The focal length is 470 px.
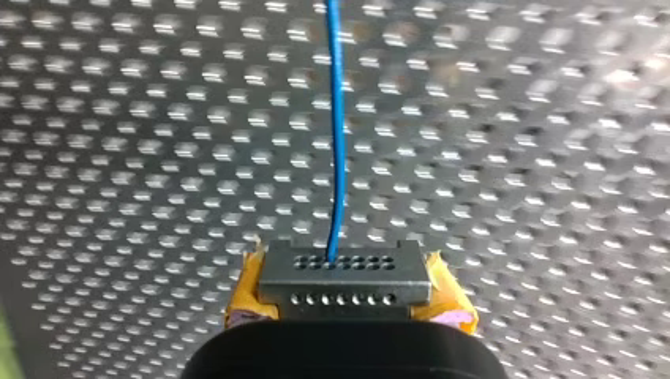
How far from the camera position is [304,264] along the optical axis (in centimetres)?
13.0

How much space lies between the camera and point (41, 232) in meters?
0.289

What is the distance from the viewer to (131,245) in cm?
28.2

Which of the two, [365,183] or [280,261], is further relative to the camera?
[365,183]

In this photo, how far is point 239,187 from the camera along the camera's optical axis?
0.245 meters

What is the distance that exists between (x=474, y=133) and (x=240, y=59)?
0.107 meters

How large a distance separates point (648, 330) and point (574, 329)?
0.117 feet

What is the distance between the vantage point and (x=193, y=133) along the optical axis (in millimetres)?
234

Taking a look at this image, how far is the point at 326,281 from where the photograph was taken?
12.2cm

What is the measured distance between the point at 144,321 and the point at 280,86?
199 mm

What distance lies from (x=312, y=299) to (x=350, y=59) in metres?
0.115

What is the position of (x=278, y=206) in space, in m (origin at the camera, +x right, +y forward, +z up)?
(-0.030, 0.248, -0.002)

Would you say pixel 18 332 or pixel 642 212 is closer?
pixel 642 212

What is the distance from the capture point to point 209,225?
0.262 meters

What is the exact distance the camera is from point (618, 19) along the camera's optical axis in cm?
17.4

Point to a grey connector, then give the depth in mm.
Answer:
(343, 273), 125 mm

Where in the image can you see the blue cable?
(337,133)

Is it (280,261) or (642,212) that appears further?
(642,212)

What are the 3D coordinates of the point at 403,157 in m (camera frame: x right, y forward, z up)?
(0.031, 0.219, 0.021)
